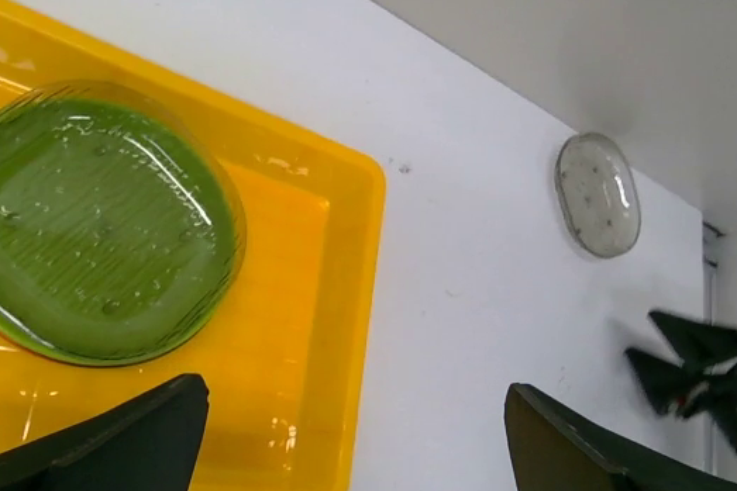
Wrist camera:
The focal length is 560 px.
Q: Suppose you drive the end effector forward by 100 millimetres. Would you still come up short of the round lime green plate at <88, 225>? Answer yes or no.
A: yes
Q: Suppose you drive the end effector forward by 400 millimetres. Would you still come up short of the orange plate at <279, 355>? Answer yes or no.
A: no
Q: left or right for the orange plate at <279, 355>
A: Should be left.
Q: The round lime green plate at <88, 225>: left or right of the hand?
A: Left!
